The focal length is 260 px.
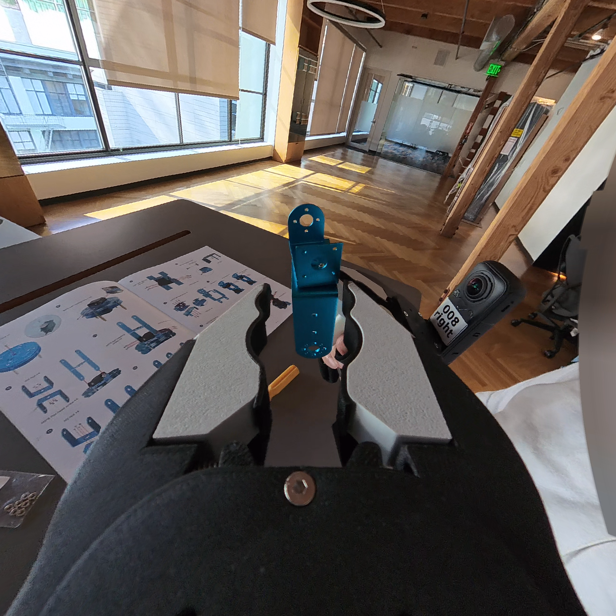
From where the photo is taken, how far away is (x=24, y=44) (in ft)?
7.618

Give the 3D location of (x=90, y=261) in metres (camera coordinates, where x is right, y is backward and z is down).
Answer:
(-0.417, -0.497, -0.089)

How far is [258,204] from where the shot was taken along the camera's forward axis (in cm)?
379.4

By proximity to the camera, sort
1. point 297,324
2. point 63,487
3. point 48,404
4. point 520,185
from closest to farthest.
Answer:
point 297,324, point 63,487, point 48,404, point 520,185

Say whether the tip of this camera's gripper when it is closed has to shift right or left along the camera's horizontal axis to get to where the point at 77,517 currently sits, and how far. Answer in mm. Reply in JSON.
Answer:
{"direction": "left", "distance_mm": 44}

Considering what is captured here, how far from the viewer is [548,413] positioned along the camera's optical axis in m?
0.265

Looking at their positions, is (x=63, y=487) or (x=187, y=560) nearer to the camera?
(x=187, y=560)

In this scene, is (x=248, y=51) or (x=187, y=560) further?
(x=248, y=51)

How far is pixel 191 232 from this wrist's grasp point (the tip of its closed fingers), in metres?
0.608

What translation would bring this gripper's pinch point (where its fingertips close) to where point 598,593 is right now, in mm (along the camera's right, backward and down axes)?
(191, -17, 201)

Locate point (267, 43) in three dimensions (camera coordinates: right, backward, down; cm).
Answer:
(-76.6, -487.8, -499.9)

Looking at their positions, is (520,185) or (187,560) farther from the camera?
(520,185)

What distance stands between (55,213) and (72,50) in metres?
1.653

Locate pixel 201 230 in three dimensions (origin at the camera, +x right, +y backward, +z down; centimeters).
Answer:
(-27.8, -67.2, -20.2)

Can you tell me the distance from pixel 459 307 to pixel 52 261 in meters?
0.660

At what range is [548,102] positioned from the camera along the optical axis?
163.41 inches

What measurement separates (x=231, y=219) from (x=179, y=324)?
0.440 meters

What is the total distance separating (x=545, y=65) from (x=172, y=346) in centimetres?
477.3

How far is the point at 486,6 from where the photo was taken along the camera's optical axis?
4.680 m

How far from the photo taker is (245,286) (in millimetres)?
529

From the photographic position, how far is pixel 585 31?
393.6 cm

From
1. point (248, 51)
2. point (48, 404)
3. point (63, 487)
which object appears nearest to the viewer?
point (63, 487)

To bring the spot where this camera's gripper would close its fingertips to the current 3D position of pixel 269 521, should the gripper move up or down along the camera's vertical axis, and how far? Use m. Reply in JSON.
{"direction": "down", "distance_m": 0.052}

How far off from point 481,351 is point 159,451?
105.21 inches

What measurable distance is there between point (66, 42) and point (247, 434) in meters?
4.315

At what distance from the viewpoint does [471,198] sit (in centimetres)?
385.0

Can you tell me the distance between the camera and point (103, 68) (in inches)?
108.81
